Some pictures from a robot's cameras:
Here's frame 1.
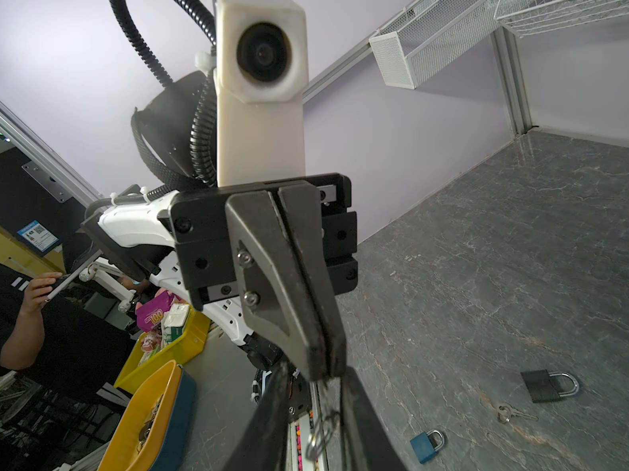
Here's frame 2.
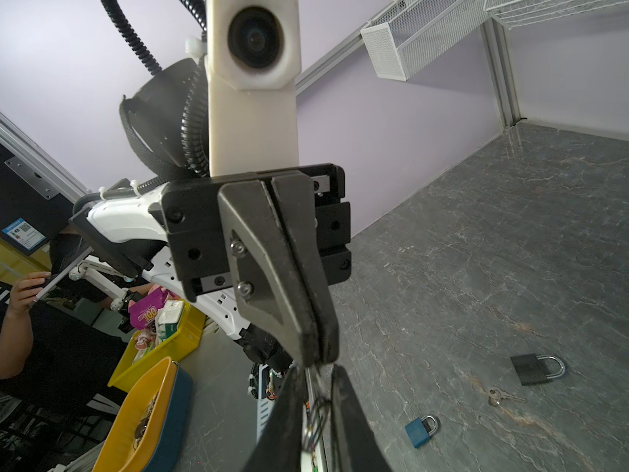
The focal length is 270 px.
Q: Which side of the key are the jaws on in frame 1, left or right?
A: left
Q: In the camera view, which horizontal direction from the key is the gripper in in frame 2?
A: left
